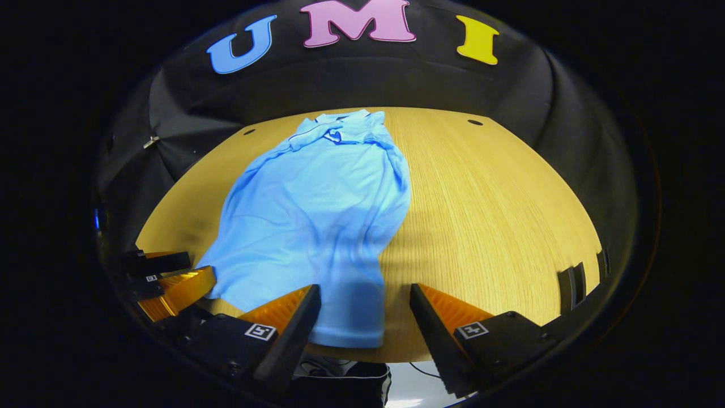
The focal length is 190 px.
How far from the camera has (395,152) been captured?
302 mm

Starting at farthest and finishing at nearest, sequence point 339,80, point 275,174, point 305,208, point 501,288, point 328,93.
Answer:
point 328,93 > point 339,80 > point 275,174 > point 305,208 > point 501,288

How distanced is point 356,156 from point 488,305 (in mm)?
327

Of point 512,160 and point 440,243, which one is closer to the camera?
point 440,243

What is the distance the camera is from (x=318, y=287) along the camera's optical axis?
14.3 centimetres

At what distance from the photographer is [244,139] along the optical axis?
0.52 meters

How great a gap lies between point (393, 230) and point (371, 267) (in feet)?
0.18

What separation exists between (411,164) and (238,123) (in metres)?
0.84

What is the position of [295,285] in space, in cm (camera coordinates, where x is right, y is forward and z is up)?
(-6.8, 15.8, -8.8)

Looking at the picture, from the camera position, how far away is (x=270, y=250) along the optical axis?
0.19m

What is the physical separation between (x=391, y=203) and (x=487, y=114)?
28.55 inches

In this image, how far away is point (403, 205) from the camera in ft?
0.72

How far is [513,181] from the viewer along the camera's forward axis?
24.8 cm

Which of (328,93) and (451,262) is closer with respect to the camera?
(451,262)

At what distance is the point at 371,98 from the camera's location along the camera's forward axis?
22.05 inches

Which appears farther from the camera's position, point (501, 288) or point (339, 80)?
point (339, 80)

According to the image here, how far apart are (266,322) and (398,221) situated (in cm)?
17.3

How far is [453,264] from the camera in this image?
16.2 centimetres

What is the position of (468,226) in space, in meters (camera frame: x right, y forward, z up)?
(0.127, 0.193, -0.024)

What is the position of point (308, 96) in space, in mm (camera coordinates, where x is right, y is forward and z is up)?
(-209, 550, 488)

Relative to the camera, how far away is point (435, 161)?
0.30m

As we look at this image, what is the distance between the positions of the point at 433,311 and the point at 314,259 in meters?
0.13

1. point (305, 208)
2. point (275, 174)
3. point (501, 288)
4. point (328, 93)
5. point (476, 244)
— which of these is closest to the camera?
point (501, 288)
